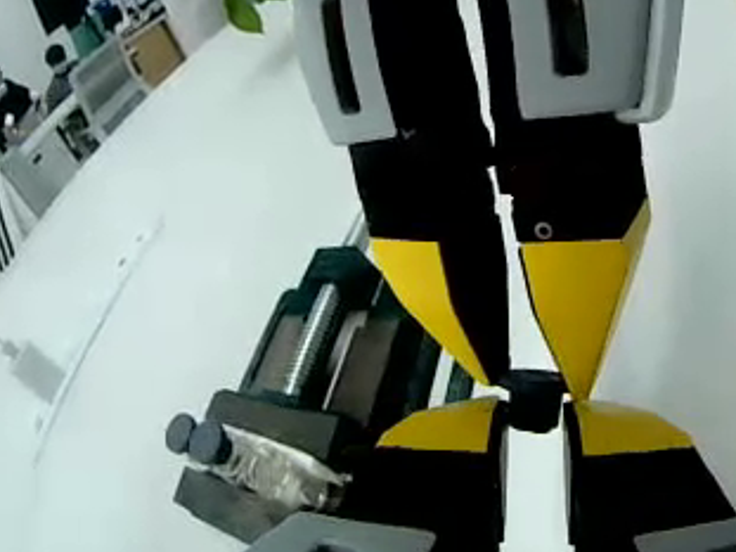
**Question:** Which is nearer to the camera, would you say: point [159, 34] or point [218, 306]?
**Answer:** point [218, 306]

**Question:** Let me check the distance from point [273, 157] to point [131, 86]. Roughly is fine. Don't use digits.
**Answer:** two hundred ninety-three centimetres

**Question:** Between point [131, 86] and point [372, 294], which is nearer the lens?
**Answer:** point [372, 294]

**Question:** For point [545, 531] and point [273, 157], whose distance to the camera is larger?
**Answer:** point [273, 157]

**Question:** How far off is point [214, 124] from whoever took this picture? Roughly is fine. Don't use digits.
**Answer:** sixty-seven centimetres

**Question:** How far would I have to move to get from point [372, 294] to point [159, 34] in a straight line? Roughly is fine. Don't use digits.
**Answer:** four hundred thirty-nine centimetres

